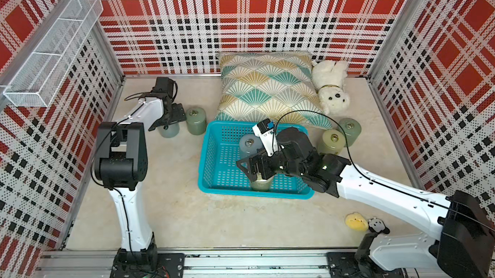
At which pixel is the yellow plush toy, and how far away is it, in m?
(355, 220), 0.811 m
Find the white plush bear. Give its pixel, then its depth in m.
(329, 78), 1.103 m
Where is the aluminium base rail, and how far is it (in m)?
(200, 265), 0.768 m
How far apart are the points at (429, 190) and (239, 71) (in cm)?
78.8
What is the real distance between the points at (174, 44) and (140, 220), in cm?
75.8
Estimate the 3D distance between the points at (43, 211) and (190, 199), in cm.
42.7
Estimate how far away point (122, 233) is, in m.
0.619
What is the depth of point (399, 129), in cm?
109.2
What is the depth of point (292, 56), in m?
1.120
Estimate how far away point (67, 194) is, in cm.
89.5
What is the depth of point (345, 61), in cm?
122.7
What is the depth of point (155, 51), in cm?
119.8
